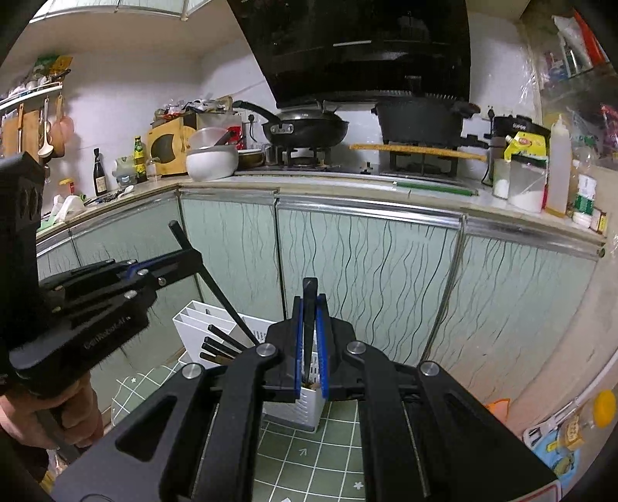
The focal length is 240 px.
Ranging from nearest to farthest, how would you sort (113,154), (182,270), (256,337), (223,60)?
(182,270) < (256,337) < (113,154) < (223,60)

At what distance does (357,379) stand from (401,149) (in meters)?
0.626

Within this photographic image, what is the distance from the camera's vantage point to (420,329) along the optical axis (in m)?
0.535

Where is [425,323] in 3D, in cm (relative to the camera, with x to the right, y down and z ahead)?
(29.8, 19.3, 52.2)

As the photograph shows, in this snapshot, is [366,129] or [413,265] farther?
[366,129]

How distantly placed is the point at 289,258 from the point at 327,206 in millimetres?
192

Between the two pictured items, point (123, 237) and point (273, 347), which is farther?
point (123, 237)

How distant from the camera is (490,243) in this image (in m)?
0.374

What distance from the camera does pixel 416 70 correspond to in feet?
2.092

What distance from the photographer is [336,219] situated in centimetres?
54.2

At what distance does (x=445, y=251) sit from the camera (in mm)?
442

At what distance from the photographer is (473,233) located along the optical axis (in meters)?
0.387

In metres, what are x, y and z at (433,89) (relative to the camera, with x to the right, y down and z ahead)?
(0.497, -0.613, 0.676)

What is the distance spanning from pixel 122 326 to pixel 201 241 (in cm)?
80.7

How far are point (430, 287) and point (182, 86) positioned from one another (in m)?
1.687

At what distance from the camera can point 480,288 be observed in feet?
1.349

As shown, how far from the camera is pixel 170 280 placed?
0.135m
